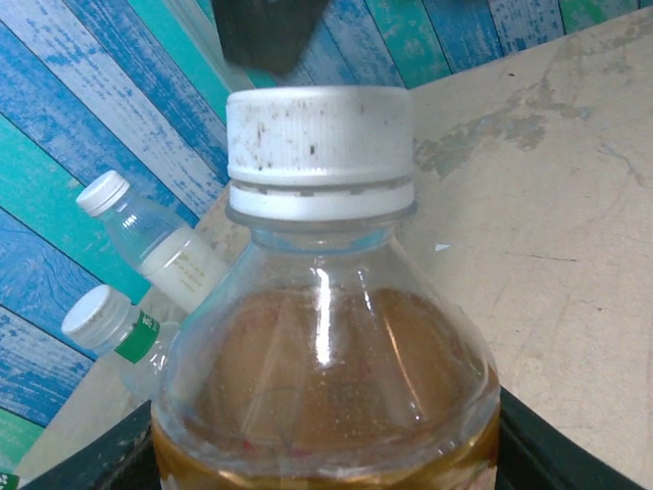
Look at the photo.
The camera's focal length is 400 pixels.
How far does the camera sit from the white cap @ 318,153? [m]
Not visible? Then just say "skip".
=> 0.052 m
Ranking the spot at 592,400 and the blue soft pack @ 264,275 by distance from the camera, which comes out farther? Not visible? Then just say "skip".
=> skip
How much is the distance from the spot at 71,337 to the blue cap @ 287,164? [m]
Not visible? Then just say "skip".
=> skip
